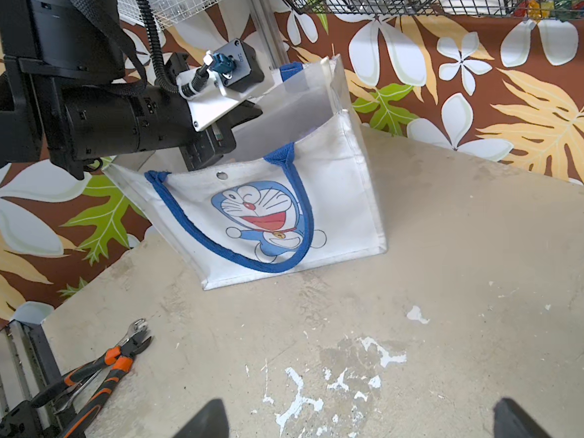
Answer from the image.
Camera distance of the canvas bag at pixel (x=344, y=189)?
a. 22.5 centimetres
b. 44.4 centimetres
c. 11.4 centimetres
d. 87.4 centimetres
b.
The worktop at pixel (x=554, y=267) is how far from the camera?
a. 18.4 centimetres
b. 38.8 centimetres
b.
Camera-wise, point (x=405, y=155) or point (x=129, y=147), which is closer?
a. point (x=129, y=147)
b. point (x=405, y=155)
a.
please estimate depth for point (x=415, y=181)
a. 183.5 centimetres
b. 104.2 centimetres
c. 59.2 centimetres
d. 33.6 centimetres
c.
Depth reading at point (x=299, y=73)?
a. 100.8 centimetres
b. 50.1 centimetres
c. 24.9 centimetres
b.
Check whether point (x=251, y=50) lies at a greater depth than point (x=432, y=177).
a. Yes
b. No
b.
